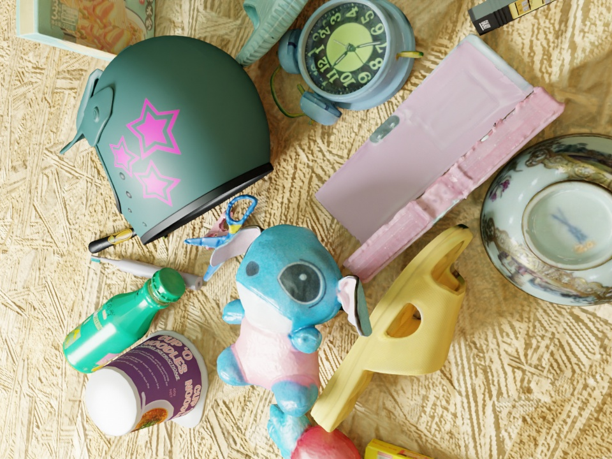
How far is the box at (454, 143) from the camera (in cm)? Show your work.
Edge pixels: (528, 83), (344, 267)
Physical size ≈ 25.2 cm
Size in the image = √((528 − 344)² + (267 − 83)²) = 260 px
Focal length ≈ 580 px
Distance = focal length × physical size ÷ size in the image = 580 × 25.2 ÷ 260 = 56.2 cm
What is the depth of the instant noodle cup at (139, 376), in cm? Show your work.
Edge pixels: (86, 384), (208, 384)
Physical size ≈ 15.5 cm
Size in the image = 208 − 86 = 122 px
Distance = focal length × physical size ÷ size in the image = 580 × 15.5 ÷ 122 = 73.7 cm
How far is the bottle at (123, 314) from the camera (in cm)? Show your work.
Edge pixels: (67, 362), (181, 276)
Physical size ≈ 19.0 cm
Size in the image = √((181 − 67)² + (362 − 276)²) = 143 px
Distance = focal length × physical size ÷ size in the image = 580 × 19.0 ÷ 143 = 77.1 cm
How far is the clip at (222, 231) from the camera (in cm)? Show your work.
Edge pixels: (205, 248), (241, 225)
Physical size ≈ 5.3 cm
Size in the image = √((241 − 205)² + (248 − 225)²) = 43 px
Distance = focal length × physical size ÷ size in the image = 580 × 5.3 ÷ 43 = 71.5 cm
